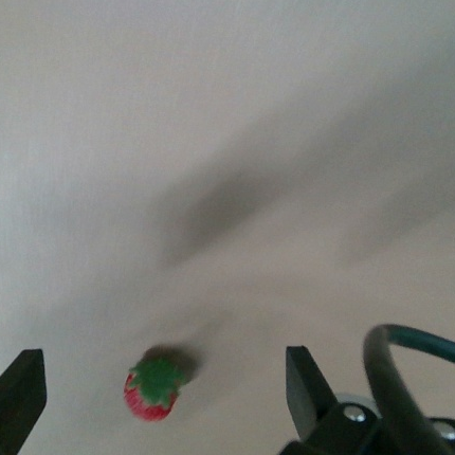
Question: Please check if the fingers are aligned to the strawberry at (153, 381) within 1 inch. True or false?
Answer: False.

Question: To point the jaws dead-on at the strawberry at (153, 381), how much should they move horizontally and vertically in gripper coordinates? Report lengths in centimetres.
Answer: Left by 1.1 centimetres, then down by 4.9 centimetres.

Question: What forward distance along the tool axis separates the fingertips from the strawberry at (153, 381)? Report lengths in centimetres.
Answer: About 6.3 centimetres.

